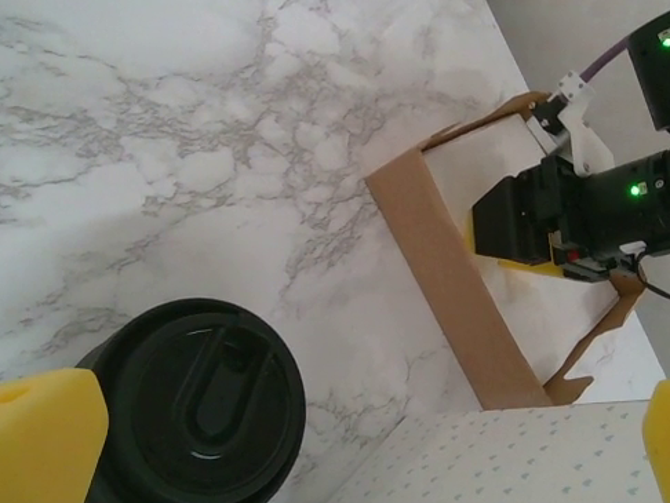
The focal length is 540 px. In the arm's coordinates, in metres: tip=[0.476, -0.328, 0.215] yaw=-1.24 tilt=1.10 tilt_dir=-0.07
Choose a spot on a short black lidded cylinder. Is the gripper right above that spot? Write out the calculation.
Short black lidded cylinder: pixel (195, 409)
Going straight down, the gripper lands at: (153, 440)
Gap right in the picture ≈ 0.012 m
Gap up in the picture ≈ 0.011 m
Picture right, in the arm's axes = (cos(yaw), sin(yaw)) = (cos(-1.24), sin(-1.24)) = (0.325, -0.946)
Picture up, in the arm's axes = (-sin(yaw), cos(yaw)) = (0.946, 0.325)
Move = gap right × picture right + gap up × picture up = 0.012 × (0.325, -0.946) + 0.011 × (0.946, 0.325) = (0.014, -0.008) m
Target = tip + move = (0.476, -0.328) + (0.014, -0.008) = (0.490, -0.336) m
Length of the move = √(0.014² + (-0.008)²) = 0.016 m
Lined up (within 0.02 m)? 0.016 < 0.02, so yes
